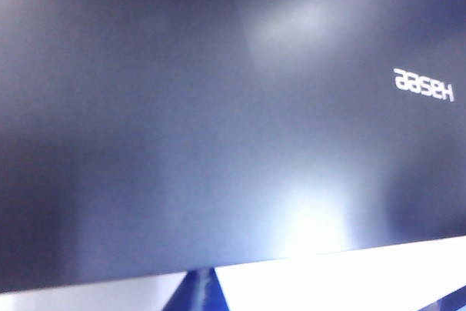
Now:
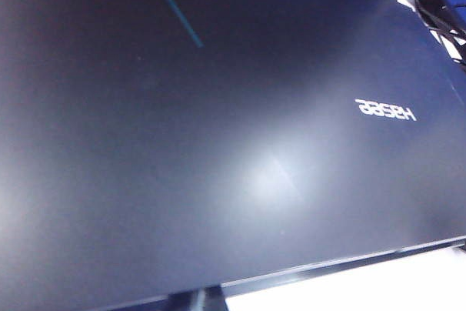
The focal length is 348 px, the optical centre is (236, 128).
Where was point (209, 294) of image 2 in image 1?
on the gripper
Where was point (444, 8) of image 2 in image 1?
out of view
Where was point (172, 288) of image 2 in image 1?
moved
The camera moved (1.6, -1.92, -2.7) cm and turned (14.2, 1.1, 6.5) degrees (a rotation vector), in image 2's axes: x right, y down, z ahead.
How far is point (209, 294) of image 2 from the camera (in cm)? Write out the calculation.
Same point in image 1: it moves with the camera, so can't triangulate
Depth ≈ 8.2 cm
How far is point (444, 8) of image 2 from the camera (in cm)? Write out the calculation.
Same point in image 1: out of view, so can't triangulate
Depth ≈ 44.7 cm
